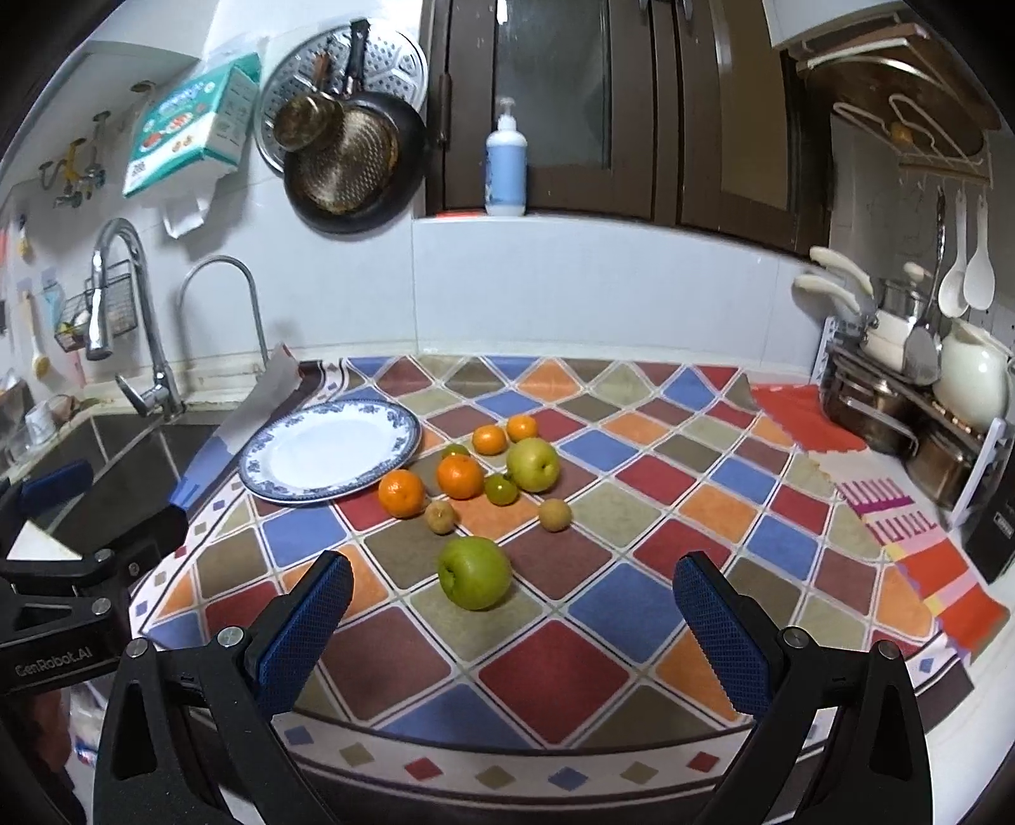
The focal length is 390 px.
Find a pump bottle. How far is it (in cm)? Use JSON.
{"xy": [506, 162], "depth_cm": 44.7}
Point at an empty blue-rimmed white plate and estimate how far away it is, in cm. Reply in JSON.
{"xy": [267, 473], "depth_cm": 35.9}
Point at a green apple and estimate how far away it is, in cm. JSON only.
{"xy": [474, 572], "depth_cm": 23.0}
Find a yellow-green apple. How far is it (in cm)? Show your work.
Position in the image: (533, 464)
Edge pixels: (513, 444), (554, 485)
Apparent size = sqrt((554 - 513)**2 + (485 - 444)**2) = 58 px
Actual size ~ 5.2 cm
Depth = focal length * actual size / apparent size = 390 * 5.2 / 58 = 35.0 cm
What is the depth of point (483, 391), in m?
0.554
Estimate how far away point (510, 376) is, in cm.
56.6
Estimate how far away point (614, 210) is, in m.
0.534
